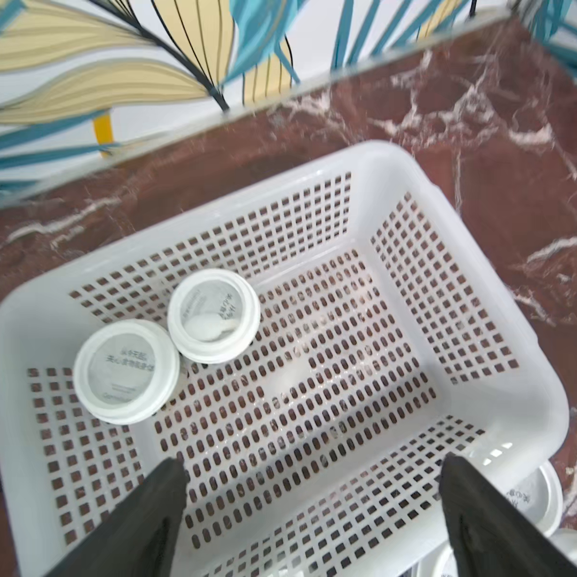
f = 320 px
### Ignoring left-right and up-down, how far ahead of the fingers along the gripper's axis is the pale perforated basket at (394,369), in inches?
7.7

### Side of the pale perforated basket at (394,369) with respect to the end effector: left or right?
right

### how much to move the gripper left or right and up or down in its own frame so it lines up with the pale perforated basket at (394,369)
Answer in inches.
3.3 to the right, then 5.1 down

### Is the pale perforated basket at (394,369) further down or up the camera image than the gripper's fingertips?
up

